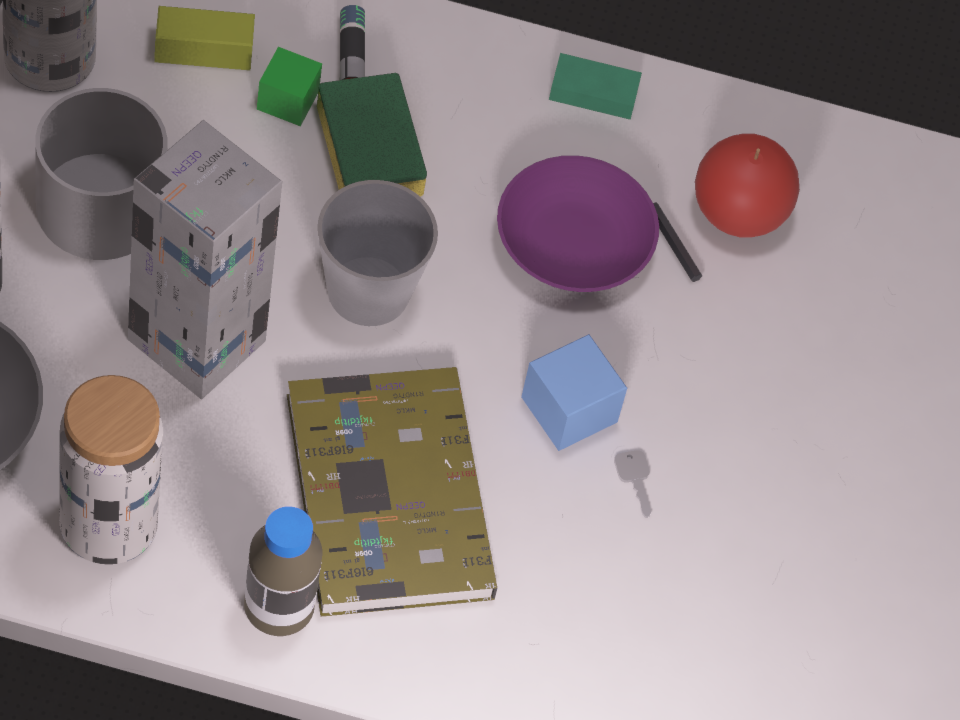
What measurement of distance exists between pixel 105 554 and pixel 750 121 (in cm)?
59.7

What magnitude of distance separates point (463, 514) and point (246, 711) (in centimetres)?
98.9

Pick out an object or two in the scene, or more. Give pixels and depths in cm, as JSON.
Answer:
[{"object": "book", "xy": [391, 491], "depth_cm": 224.4}, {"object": "block", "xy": [595, 86], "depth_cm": 243.8}]

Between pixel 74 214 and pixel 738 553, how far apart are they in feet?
1.663

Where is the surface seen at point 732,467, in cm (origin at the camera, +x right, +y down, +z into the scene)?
(17.3, 7.4, 230.4)

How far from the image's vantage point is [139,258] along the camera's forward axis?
2.207m

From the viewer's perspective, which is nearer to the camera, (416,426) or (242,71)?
(416,426)

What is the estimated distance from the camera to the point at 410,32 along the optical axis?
246.7 centimetres

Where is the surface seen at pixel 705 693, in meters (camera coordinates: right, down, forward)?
(0.149, 0.220, 2.213)

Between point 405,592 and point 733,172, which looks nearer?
point 405,592

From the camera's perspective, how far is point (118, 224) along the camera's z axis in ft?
7.550

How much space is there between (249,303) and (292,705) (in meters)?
0.270

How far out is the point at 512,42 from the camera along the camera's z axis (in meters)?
2.472

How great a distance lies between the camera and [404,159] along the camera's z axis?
93.44 inches

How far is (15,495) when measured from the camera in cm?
223.3

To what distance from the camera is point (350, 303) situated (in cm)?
230.3

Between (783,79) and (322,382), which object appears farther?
(783,79)

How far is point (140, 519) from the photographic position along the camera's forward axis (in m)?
2.171
